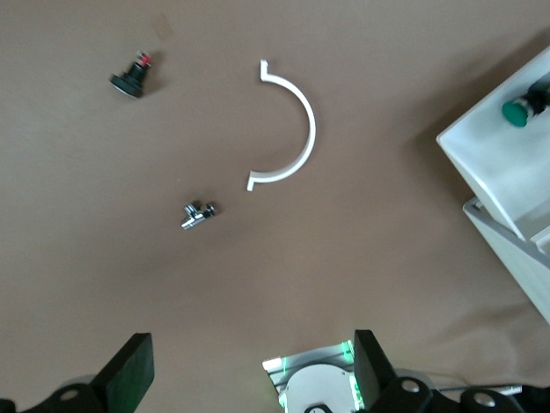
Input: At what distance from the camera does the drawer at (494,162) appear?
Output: 46.5 centimeters.
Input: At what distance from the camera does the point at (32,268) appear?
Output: 62.8 centimeters.
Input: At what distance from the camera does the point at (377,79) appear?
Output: 50.3 centimeters.
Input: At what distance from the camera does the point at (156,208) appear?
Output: 58.2 centimeters.
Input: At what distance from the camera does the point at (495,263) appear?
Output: 62.0 centimeters.
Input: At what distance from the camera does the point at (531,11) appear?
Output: 46.7 centimeters.
